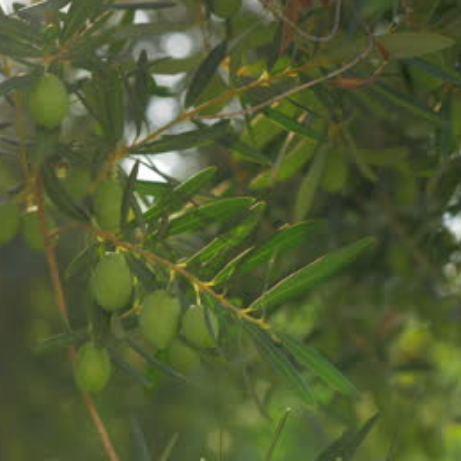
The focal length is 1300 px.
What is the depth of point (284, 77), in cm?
55.1
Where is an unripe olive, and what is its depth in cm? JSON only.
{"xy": [112, 282], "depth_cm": 50.2}
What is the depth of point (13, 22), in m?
0.511
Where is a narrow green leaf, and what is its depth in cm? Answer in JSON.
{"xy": [311, 275], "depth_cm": 53.6}
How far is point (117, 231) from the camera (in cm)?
53.7
